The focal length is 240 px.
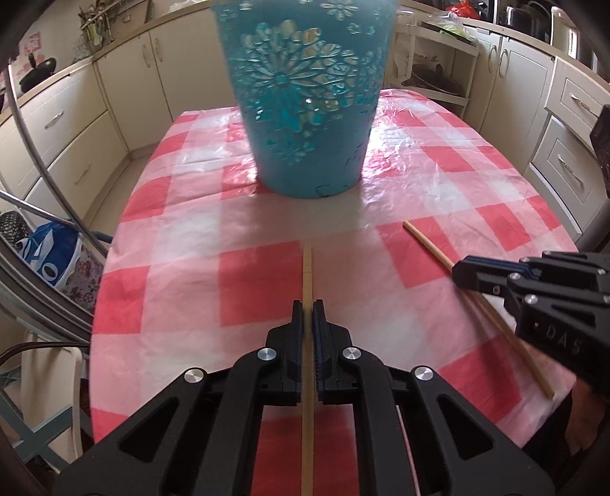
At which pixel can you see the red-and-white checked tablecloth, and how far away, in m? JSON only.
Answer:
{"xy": [183, 214], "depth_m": 0.180}

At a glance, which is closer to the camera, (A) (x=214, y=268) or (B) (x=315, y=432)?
(B) (x=315, y=432)

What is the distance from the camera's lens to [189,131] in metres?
0.284

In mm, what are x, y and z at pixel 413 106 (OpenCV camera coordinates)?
(192, -248, 323)

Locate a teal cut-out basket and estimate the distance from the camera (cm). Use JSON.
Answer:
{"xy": [305, 95], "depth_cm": 11.5}

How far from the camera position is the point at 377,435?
4.0 cm

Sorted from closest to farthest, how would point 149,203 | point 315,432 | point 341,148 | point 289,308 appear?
point 315,432, point 289,308, point 341,148, point 149,203

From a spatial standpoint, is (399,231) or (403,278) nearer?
(403,278)

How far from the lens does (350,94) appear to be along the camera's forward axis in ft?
0.387

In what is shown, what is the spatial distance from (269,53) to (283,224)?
11.8cm

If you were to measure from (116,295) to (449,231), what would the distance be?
0.265 m

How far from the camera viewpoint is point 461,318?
0.394 feet

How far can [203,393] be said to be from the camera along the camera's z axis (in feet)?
0.186

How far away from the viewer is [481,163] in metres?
0.226

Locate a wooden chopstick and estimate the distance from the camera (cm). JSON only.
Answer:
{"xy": [307, 275], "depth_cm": 14.5}

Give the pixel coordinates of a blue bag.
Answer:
[50,256]

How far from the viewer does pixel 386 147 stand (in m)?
0.240

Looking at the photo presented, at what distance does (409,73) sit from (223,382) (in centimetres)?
107.9

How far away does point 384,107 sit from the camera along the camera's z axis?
313 millimetres

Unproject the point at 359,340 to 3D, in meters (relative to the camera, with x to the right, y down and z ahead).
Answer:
(0.031, 0.050, 0.119)

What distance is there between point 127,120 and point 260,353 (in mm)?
1484
